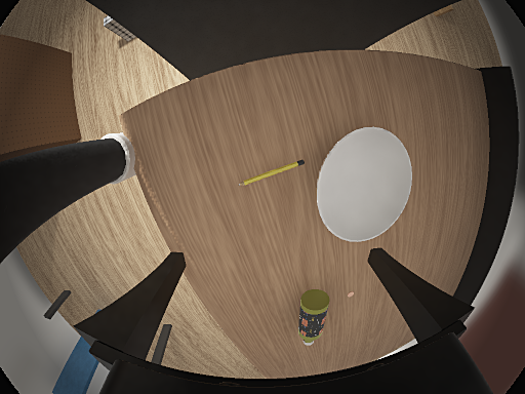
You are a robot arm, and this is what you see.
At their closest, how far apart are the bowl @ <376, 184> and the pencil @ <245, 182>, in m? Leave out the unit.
0.032
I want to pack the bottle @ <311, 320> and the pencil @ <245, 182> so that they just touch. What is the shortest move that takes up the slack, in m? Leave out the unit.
0.273
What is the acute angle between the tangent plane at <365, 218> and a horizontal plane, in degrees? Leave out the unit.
44
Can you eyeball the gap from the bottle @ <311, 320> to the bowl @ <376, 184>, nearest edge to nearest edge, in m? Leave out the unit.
0.158
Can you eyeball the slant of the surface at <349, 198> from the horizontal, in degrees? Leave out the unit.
3
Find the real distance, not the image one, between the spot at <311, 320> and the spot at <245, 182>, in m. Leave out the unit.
0.325
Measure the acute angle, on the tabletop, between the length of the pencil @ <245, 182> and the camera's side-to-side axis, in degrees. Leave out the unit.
20
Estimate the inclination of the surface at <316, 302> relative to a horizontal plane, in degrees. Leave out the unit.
90
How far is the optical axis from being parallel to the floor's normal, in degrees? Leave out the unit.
19
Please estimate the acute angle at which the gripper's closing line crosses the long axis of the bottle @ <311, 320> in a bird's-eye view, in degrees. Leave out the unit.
86
